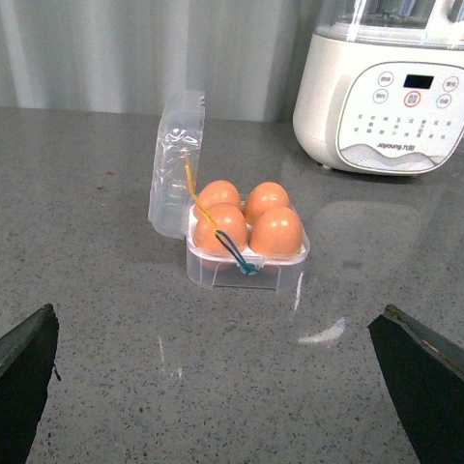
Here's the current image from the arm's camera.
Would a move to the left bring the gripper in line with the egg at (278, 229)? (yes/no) No
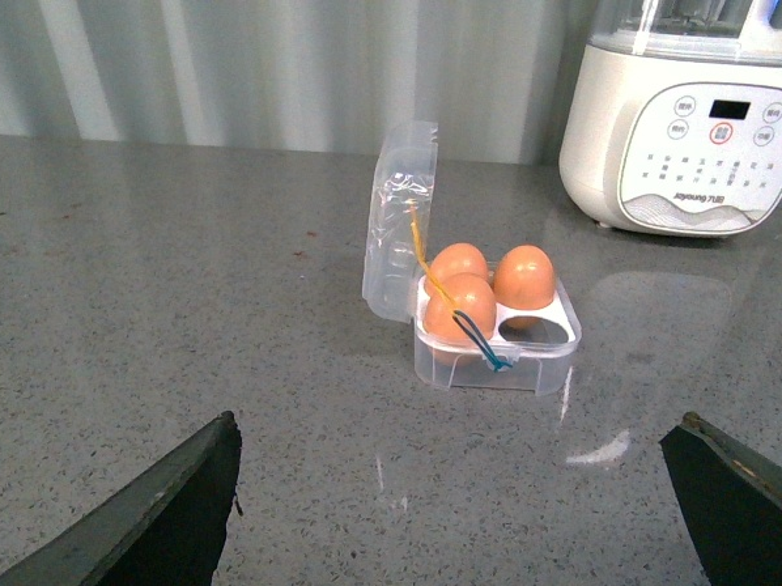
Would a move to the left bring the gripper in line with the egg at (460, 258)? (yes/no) No
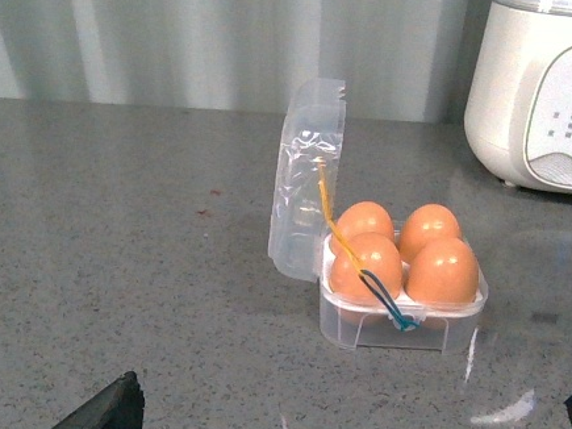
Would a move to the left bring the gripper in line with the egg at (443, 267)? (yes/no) No
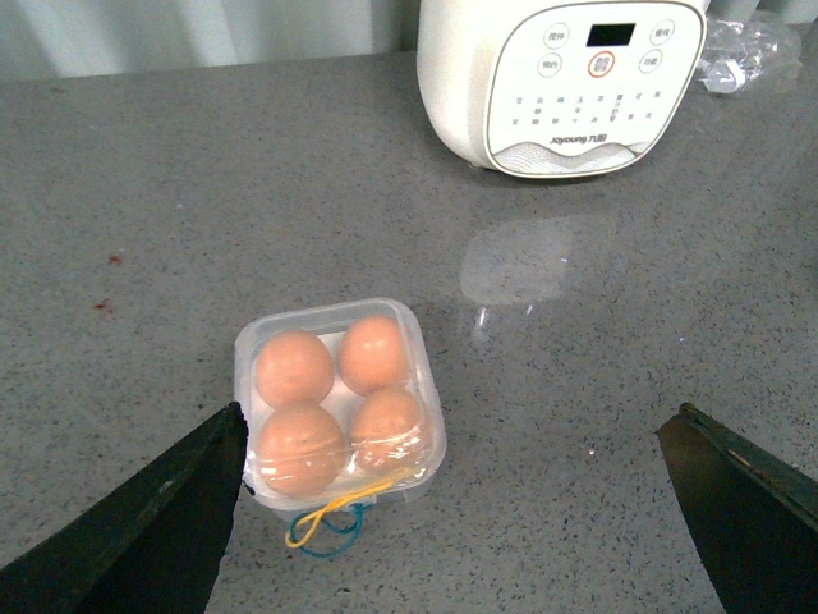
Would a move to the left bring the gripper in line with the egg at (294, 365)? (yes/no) Yes
